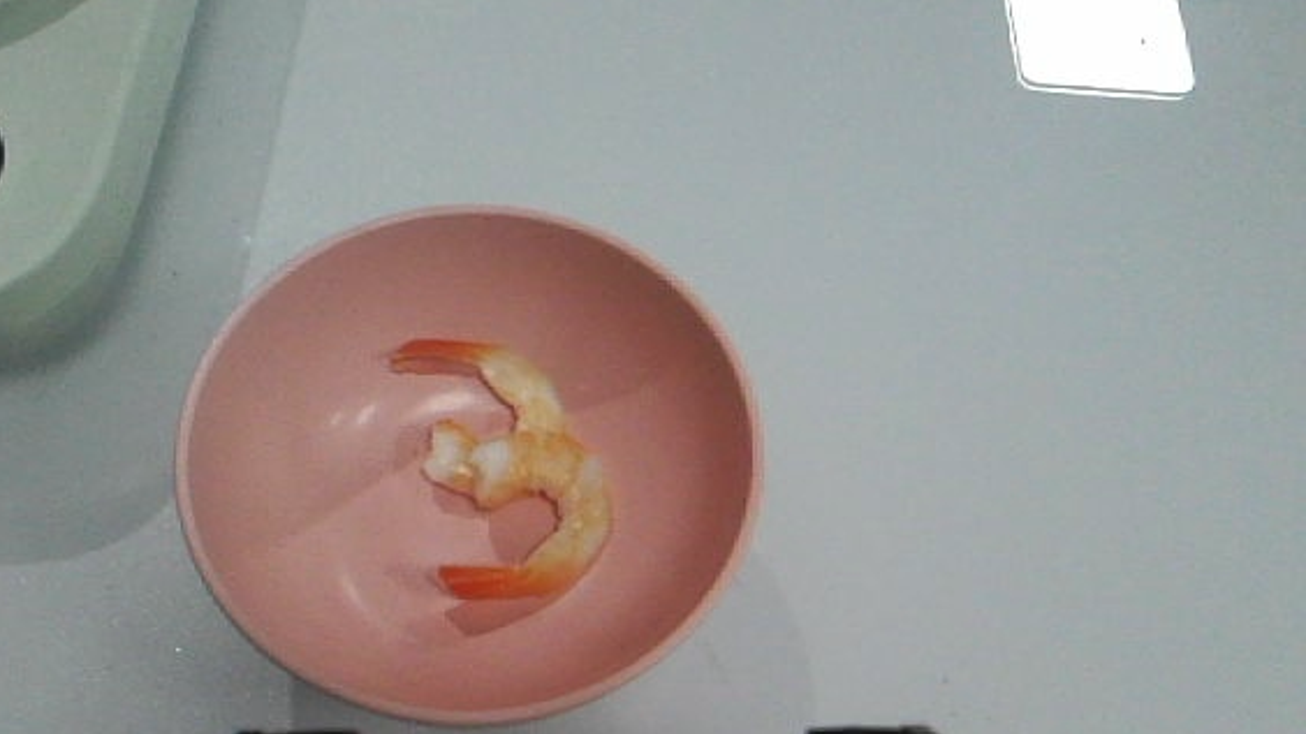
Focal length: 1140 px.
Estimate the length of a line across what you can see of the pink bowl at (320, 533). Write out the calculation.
Actual span ≈ 13.5 cm
Edges: (177, 466), (760, 466)
Span in the image = 760 - 177 = 583 px
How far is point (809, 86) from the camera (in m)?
0.40
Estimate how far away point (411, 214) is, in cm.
29.4
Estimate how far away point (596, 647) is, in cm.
28.7
